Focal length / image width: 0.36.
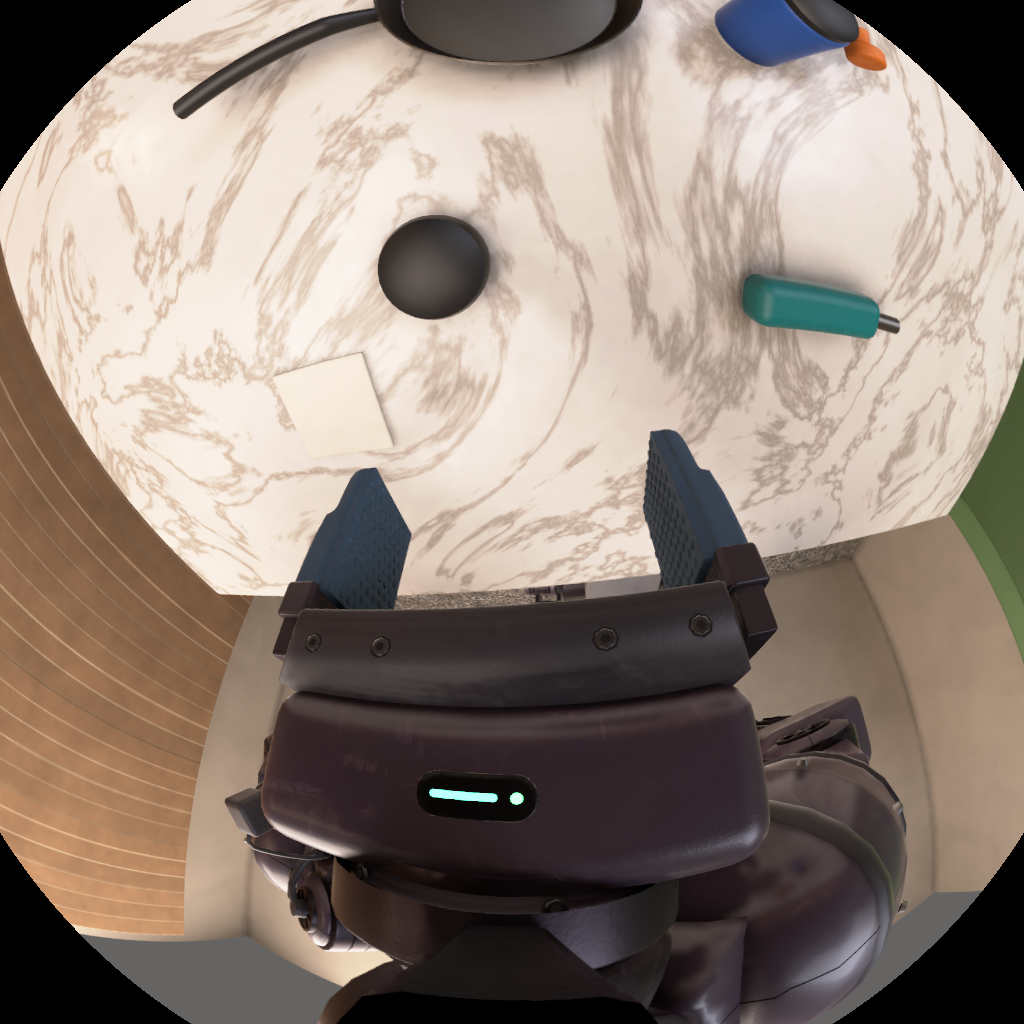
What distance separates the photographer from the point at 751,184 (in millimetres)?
160

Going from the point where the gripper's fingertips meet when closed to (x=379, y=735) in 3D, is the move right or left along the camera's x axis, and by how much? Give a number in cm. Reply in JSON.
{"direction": "left", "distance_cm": 2.4}

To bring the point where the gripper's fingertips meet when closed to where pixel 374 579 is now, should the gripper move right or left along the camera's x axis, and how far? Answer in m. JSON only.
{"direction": "left", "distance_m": 0.047}

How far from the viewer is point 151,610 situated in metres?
0.936

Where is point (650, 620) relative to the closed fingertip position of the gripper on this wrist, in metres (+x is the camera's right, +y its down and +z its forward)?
(0.024, 0.028, -0.071)

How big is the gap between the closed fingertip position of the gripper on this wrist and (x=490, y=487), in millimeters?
280

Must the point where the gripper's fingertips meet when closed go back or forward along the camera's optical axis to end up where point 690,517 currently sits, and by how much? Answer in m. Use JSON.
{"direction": "back", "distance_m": 0.048}

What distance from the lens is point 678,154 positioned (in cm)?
15.6

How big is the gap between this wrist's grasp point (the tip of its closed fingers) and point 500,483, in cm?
27.5

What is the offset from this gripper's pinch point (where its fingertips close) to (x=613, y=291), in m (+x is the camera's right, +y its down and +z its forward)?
(0.081, -0.170, 0.119)

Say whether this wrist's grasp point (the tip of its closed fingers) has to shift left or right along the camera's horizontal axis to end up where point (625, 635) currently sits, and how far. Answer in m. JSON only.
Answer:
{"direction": "right", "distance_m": 0.019}

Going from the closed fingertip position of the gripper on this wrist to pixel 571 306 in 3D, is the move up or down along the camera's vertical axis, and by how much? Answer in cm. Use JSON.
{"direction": "up", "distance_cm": 15.9}

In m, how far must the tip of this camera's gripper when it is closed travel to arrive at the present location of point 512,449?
0.246

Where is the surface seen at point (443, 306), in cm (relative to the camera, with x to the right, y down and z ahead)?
(-5.1, -15.2, 23.7)

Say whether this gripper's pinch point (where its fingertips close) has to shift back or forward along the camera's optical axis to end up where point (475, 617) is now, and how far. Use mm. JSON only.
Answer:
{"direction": "back", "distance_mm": 63}

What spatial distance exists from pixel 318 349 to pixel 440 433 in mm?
150

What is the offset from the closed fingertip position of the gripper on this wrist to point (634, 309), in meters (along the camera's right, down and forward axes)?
(0.101, -0.160, 0.128)

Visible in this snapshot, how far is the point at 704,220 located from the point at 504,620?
1.051ft

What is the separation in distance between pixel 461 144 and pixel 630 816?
1.106ft

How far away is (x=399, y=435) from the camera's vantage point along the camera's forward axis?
359mm
